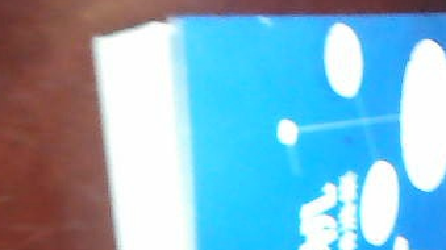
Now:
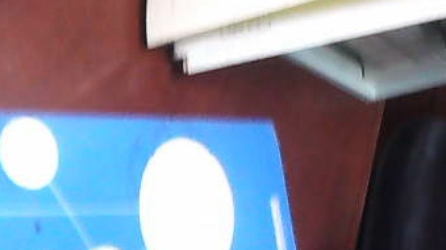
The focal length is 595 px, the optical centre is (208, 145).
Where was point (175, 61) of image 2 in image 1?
out of view
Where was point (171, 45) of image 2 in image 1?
out of view
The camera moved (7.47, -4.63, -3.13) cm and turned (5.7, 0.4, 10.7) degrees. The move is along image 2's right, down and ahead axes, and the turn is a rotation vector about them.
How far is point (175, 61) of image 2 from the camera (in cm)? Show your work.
Same point in image 1: out of view, so can't triangulate
Depth by eye ≈ 27.9 cm
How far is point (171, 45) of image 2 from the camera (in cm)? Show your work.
Same point in image 1: out of view, so can't triangulate
Depth by eye ≈ 27.8 cm
